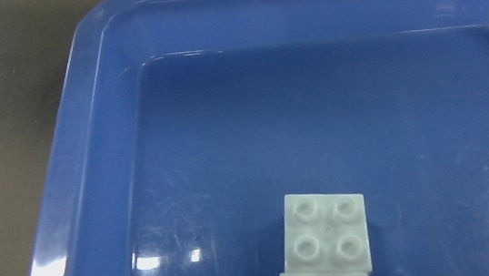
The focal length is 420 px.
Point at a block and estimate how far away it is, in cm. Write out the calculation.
Location: (325, 226)
Edges: (284, 233), (367, 233)
Size in pixels = 367 − 284 = 83 px
Actual size ≈ 3.2 cm
Depth = focal length × actual size ÷ size in pixels = 420 × 3.2 ÷ 83 = 16.2 cm
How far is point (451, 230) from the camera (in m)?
0.18
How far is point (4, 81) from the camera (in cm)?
23.1
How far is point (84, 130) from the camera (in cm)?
17.5
